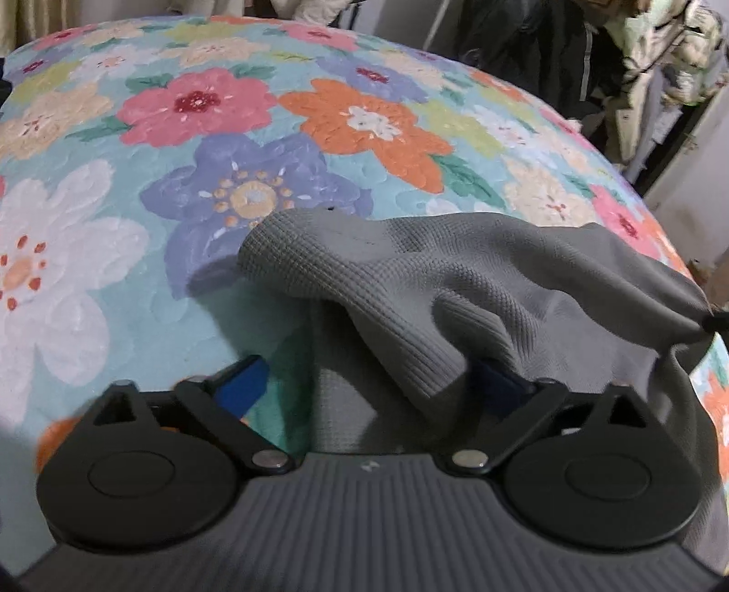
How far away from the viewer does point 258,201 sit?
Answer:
0.194 m
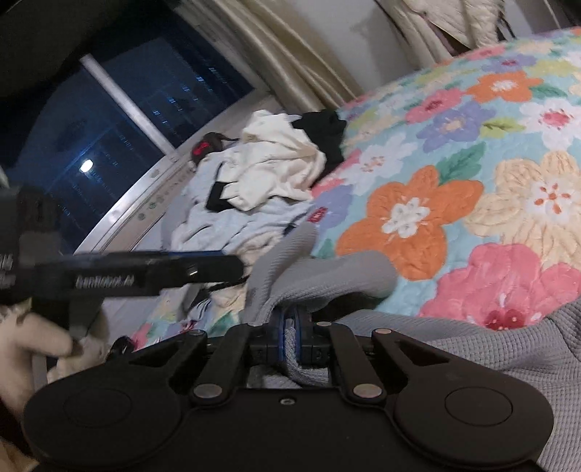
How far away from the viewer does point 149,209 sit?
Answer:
1.016 m
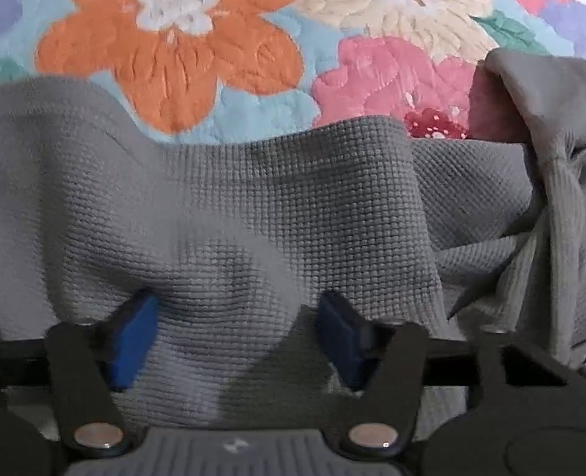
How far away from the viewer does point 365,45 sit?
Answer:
0.277 m
